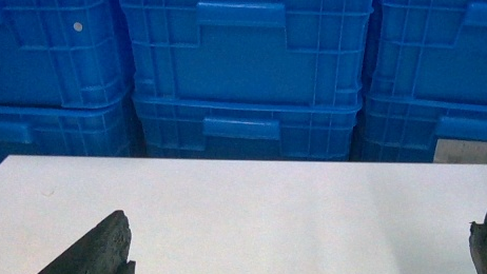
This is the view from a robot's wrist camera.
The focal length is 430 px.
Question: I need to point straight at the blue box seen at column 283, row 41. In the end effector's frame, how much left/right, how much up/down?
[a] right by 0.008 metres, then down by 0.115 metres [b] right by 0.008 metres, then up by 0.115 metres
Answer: [a] right by 0.008 metres, then down by 0.115 metres

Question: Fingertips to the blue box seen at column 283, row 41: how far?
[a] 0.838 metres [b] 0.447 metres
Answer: [b] 0.447 metres

